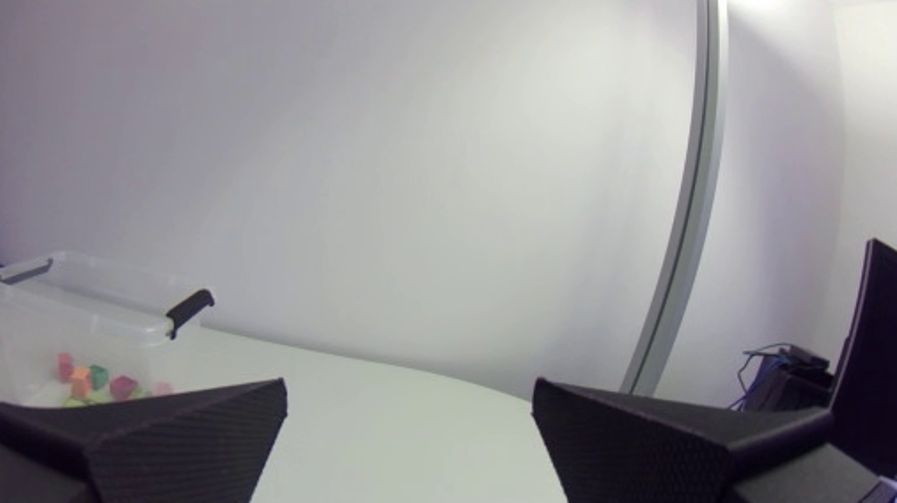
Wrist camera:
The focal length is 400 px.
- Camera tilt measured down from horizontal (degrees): 6
